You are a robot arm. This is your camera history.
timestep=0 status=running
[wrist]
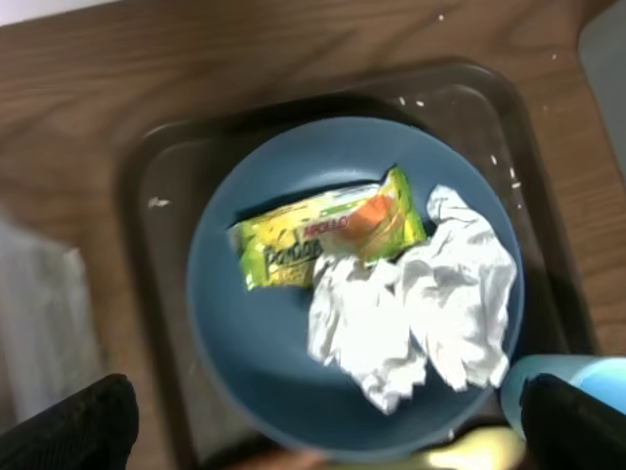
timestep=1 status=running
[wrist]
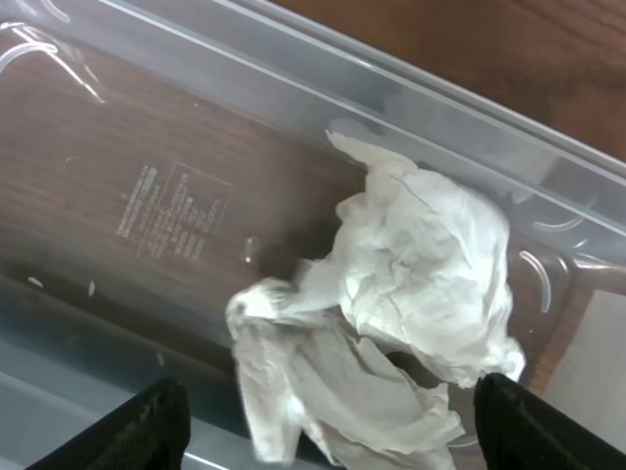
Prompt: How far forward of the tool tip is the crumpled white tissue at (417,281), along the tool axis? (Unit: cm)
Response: about 7.0 cm

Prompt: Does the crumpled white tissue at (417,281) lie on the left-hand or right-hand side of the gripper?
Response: right

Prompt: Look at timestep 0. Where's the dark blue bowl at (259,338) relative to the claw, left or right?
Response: left

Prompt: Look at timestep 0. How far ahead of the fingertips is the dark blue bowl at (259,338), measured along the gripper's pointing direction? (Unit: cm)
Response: about 16.2 cm

